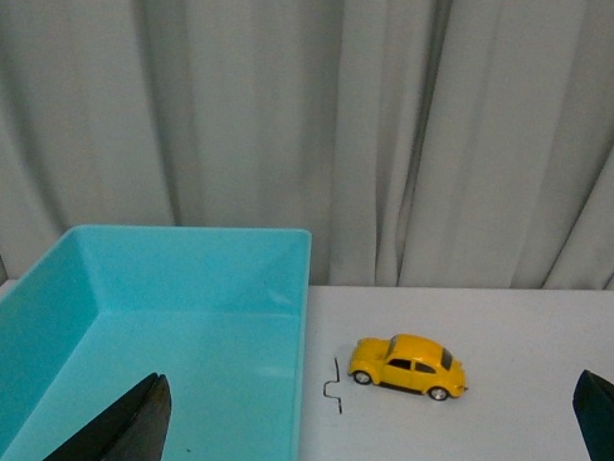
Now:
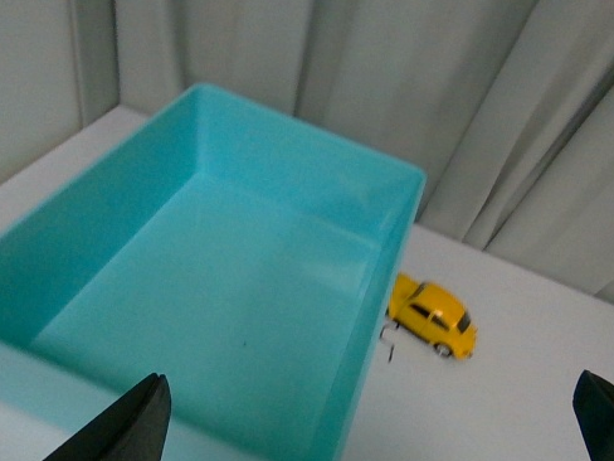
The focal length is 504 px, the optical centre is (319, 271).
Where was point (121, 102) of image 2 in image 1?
[9, 276]
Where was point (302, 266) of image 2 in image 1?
[228, 358]
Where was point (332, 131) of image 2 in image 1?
[216, 228]
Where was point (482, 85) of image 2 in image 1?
[328, 141]
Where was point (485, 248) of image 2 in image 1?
[397, 283]
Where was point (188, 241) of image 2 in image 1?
[106, 375]
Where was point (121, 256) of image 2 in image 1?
[38, 413]
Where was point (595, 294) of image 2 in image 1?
[510, 285]
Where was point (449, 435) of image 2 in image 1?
[423, 460]
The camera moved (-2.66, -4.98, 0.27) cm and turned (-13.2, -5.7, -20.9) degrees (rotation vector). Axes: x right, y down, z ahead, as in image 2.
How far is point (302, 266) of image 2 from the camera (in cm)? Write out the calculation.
Same point in image 1: (228, 358)
Lens distortion: small
Corrected for the turn = (228, 358) rotated by (13.2, 5.7, 20.9) degrees = (275, 215)
Parallax in y = 215 - 266 = -51 px
Pixels from centre = 215 - 271 = -56 px
Depth = (focal length · move down - pixels from centre · move ahead) / parallax = (504 · (-4.98) - (-56) · 0.27) / (-51) = (-2509.92 - (-15.12)) / (-51) = -2494.8 / (-51) = 48.9 cm
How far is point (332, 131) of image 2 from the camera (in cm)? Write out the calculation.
Same point in image 1: (216, 228)
Lens distortion: small
Corrected for the turn = (216, 228) rotated by (13.2, 5.7, 20.9) degrees = (307, 84)
Parallax in y = 84 - 131 = -47 px
Pixels from centre = 84 - 271 = -187 px
Depth = (focal length · move down - pixels from centre · move ahead) / parallax = (504 · (-4.98) - (-187) · 0.27) / (-47) = (-2509.92 - (-50.49)) / (-47) = -2459.43 / (-47) = 52.3 cm
